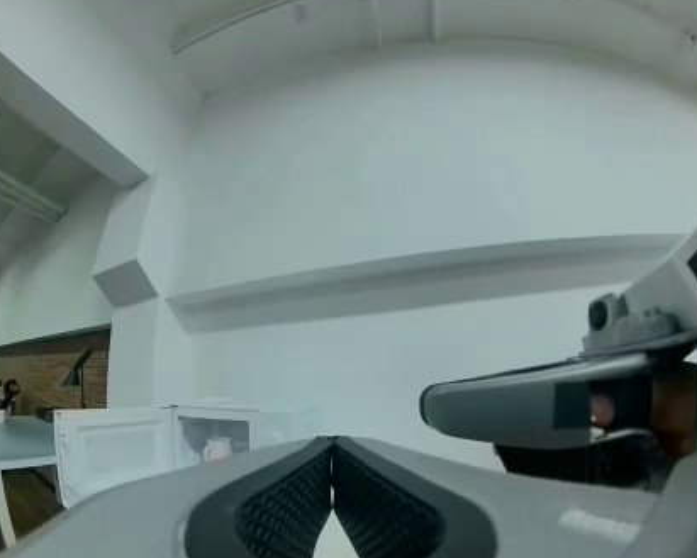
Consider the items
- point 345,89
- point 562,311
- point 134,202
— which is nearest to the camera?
point 562,311

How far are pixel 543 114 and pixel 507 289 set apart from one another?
0.973 m

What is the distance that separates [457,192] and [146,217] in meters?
1.366

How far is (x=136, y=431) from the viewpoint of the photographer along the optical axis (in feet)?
1.678

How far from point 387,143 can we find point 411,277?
2.015 feet

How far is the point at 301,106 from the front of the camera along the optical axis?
133.8 cm

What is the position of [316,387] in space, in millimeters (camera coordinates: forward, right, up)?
(937, -126, -425)

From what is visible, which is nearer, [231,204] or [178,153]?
[231,204]

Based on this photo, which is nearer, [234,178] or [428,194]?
[428,194]

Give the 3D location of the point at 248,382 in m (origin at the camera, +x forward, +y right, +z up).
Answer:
(0.996, -0.434, -0.441)

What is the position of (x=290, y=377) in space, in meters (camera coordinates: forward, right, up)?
(0.970, -0.235, -0.398)

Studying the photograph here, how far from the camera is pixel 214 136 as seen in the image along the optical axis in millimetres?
1422

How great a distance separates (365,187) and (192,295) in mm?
903

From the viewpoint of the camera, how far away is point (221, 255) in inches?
41.55

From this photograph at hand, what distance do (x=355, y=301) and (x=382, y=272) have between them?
160 millimetres

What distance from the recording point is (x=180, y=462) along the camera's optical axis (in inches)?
23.90

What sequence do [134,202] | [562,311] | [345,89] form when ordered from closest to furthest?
[562,311] < [134,202] < [345,89]

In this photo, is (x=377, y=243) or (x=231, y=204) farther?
(x=231, y=204)

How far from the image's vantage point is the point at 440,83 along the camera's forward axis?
122.1 cm

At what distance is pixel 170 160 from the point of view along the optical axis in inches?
51.30

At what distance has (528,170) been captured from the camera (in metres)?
0.935

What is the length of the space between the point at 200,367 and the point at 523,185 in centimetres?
162.9

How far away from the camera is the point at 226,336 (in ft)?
3.592
